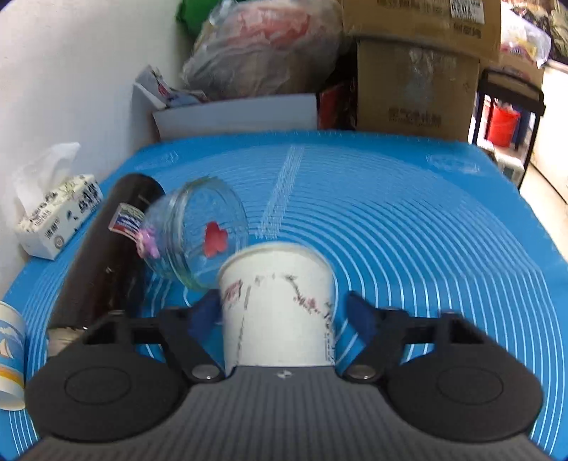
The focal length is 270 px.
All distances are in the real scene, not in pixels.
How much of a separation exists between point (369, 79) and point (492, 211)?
1.059 feet

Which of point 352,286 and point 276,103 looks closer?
point 352,286

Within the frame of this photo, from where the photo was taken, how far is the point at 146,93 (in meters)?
0.47

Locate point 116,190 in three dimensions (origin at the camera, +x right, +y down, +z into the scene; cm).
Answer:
(-15.8, -3.9, 21.0)

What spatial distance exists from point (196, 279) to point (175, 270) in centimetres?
1.7

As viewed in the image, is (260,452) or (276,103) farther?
(276,103)

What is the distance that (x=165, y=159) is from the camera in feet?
1.36

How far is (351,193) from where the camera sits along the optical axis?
27.9cm

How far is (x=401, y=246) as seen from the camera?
213mm

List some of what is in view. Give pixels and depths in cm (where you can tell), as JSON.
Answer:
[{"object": "blue mat", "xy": [408, 227], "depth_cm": 23.0}, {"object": "black flask", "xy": [107, 262], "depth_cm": 14.8}, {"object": "tissue box", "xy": [53, 216]}, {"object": "clear glass jar", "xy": [194, 234]}, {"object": "white paper cup", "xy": [279, 305]}, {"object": "blue-and-white paper cup", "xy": [9, 354]}]

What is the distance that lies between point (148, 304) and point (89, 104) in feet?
1.32

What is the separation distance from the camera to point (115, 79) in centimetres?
37.8

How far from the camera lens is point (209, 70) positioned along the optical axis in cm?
45.1

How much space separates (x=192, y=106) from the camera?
451 millimetres

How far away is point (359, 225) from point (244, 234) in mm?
105

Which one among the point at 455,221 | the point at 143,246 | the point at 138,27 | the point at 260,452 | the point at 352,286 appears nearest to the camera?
the point at 260,452

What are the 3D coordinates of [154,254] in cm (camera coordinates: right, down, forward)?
(-8.1, 1.4, 15.1)

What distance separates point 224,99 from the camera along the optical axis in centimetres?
45.6
